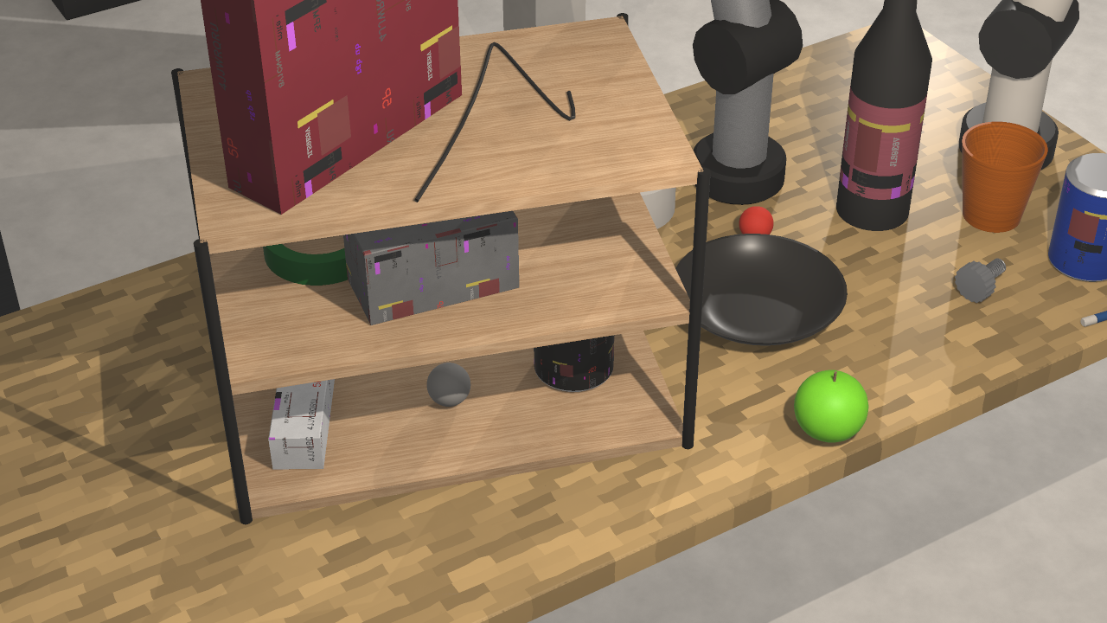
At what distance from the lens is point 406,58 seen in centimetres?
140.4

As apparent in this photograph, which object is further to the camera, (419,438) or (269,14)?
(419,438)

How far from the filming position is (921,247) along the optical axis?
1813mm

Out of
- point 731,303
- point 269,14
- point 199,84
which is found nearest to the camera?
point 269,14

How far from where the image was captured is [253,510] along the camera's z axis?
151.7 centimetres

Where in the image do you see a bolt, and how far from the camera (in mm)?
[978, 279], 1723 mm

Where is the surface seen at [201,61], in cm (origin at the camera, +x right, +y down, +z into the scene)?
(-65.2, -46.3, 329.0)

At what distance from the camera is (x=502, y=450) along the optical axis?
5.149 ft

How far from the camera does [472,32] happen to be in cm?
336.7

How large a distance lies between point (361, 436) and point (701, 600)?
82.1cm

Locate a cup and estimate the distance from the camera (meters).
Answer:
(999, 173), 1.772 meters

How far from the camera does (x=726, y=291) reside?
1.753 m

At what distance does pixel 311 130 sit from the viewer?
134.6 centimetres

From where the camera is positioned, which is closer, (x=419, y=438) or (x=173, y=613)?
(x=173, y=613)

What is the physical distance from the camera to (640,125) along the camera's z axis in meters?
1.450

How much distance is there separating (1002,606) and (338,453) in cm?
106.4

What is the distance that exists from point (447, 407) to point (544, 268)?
17.0 centimetres

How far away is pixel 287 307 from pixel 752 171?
580 mm

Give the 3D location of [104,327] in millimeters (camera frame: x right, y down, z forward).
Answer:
(-436, 16, 1721)
